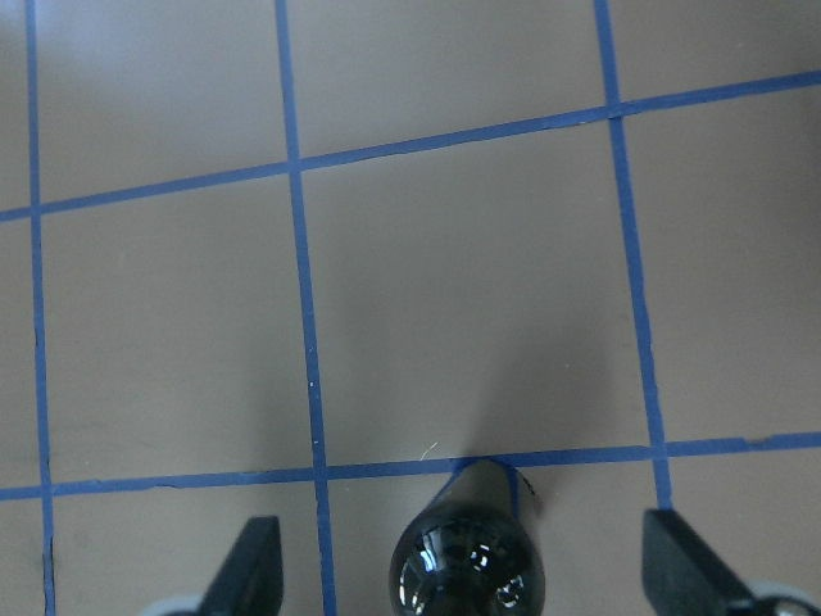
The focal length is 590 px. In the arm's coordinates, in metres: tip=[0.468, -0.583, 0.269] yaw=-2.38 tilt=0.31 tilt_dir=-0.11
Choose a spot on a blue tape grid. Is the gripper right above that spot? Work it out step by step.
Blue tape grid: at (617, 109)
Spot straight below the gripper: (510, 441)
Gap right in the image ~ 0.086 m
Gap up in the image ~ 0.234 m
Image right, in the arm's axes = (cos(yaw), sin(yaw)) = (cos(-2.38), sin(-2.38)) = (-0.724, -0.690)
Image up, in the arm's axes = (-sin(yaw), cos(yaw)) = (0.690, -0.724)
Move = gap right * image right + gap up * image up = 0.086 * (-0.724, -0.690) + 0.234 * (0.690, -0.724) = (0.099, -0.229) m
New position = tip + move = (0.468, -0.583) + (0.099, -0.229) = (0.567, -0.812) m
Distance to move = sqrt(0.099**2 + (-0.229)**2) = 0.249 m
Lined up (within 0.02 m)? 0.249 >= 0.02, so no
